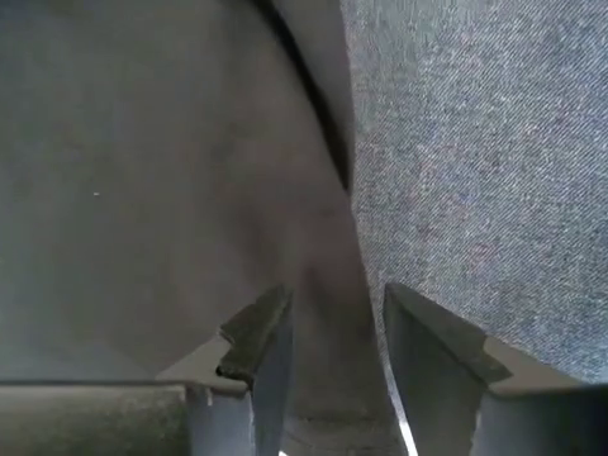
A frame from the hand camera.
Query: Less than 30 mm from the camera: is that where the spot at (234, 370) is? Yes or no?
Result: no
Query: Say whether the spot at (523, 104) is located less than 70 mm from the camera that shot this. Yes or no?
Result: no
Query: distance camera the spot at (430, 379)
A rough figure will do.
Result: 76 mm
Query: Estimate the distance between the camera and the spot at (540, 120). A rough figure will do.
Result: 109 mm
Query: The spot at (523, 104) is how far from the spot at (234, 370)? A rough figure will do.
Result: 100 mm
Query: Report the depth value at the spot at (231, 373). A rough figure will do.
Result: 60 mm
